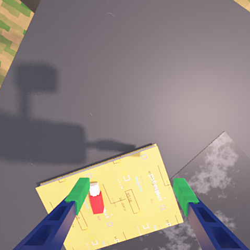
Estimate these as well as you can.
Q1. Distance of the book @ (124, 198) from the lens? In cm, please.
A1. 22.7 cm

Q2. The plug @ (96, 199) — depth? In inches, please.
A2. 8.5 in

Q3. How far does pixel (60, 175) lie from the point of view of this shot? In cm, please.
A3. 23.9 cm

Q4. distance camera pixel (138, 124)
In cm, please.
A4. 22.2 cm

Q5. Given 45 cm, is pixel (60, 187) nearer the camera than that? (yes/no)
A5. yes

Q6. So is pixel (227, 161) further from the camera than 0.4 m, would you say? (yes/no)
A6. no

